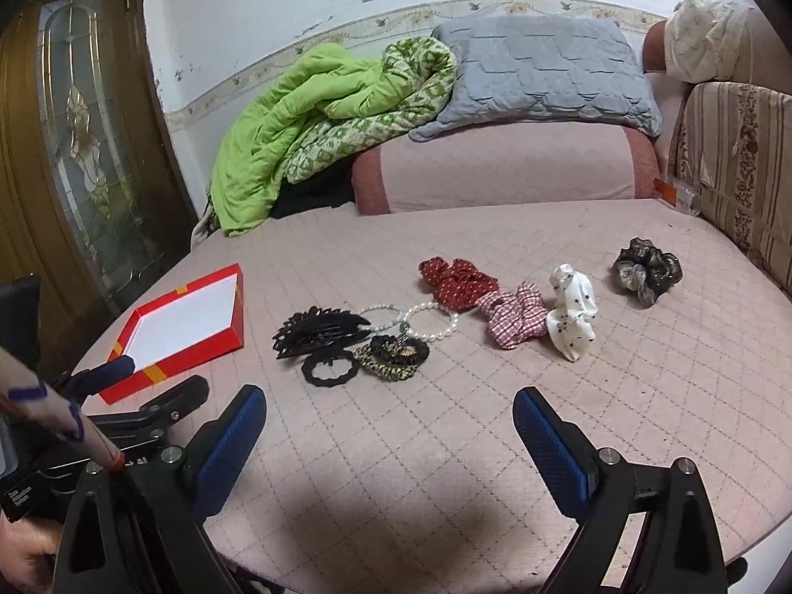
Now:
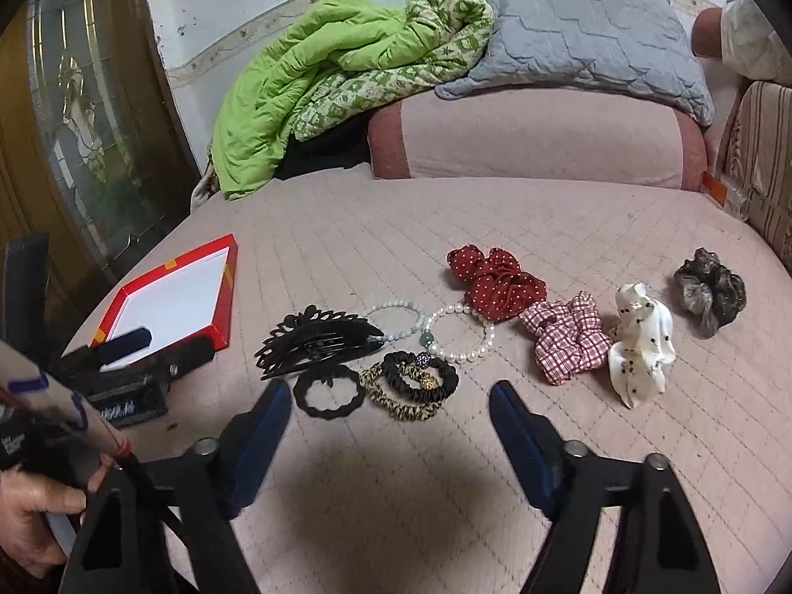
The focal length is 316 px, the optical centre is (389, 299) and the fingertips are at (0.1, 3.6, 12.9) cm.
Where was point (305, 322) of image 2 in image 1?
[310, 317]
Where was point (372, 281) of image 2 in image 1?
[360, 292]
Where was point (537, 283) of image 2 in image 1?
[491, 280]
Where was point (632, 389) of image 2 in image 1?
[569, 343]
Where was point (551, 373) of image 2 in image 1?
[500, 338]
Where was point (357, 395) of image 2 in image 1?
[352, 367]
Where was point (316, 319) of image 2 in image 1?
[319, 314]
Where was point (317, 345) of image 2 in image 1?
[319, 335]
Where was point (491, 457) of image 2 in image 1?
[457, 400]
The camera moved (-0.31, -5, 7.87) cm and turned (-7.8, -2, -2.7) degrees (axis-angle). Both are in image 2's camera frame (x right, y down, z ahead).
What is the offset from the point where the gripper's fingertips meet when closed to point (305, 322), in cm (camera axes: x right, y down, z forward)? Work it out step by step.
Match in image 1: (310, 317)
Lens distortion: small
Corrected for the turn = (310, 317) rotated by (7.8, 2, 2.7) degrees = (322, 270)
Shift in y = 270 - 322 = -52 px
Pixels from centre = 270 - 299 = -29 px
Depth = (focal length · move down - pixels from centre · move ahead) / shift = (316 · (-5) - (-29) · 7.87) / (-52) = (-1580 - (-228.23)) / (-52) = -1351.77 / (-52) = 26.0 cm
Right of the camera = (x - centre x) · depth / focal length = (305 - 389) · 26.0 / 316 = -6.9 cm
Down from the camera = (y - centre y) · depth / focal length = (322 - 299) · 26.0 / 316 = 1.9 cm
Offset = (right, down, depth) - fingertips = (-6.9, 1.9, 26.0) - (0.1, 3.6, 12.9) = (-7.0, -1.7, 13.1) cm
Between the fingers? no
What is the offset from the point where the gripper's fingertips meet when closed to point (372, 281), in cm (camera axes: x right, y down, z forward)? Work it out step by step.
Match in image 1: (360, 292)
Lens distortion: small
Corrected for the turn = (360, 292) rotated by (7.8, 2, 2.7) degrees = (372, 248)
Shift in y = 248 - 281 = -33 px
Pixels from centre = 248 - 299 = -51 px
Depth = (focal length · move down - pixels from centre · move ahead) / shift = (316 · (-5) - (-51) · 7.87) / (-33) = (-1580 - (-401.37)) / (-33) = -1178.63 / (-33) = 35.7 cm
Right of the camera = (x - centre x) · depth / focal length = (372 - 389) · 35.7 / 316 = -1.9 cm
Down from the camera = (y - centre y) · depth / focal length = (281 - 299) · 35.7 / 316 = -2.0 cm
Offset = (right, down, depth) - fingertips = (-1.9, -2.0, 35.7) - (0.1, 3.6, 12.9) = (-2.0, -5.6, 22.8) cm
Between the fingers? no
